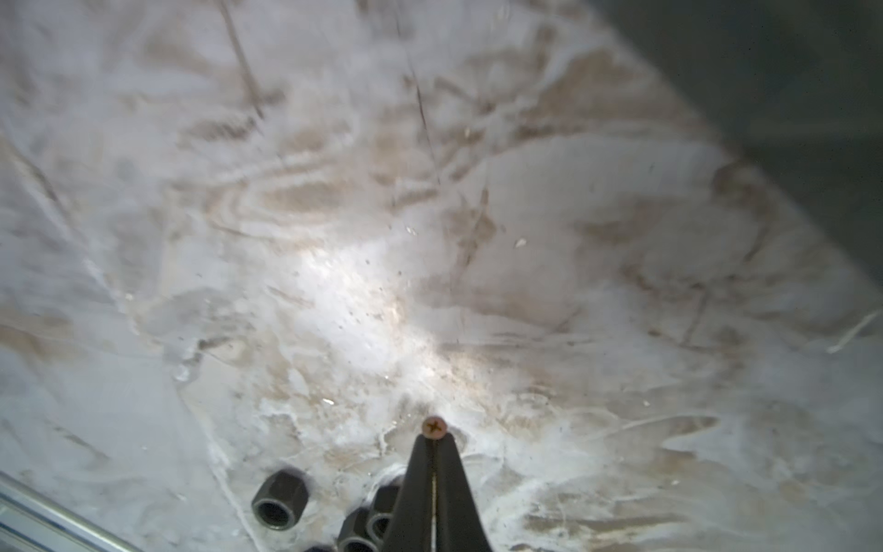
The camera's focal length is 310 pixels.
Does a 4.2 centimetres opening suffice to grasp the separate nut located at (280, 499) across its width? Yes.
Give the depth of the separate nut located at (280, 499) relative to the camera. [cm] About 13.9 centimetres.
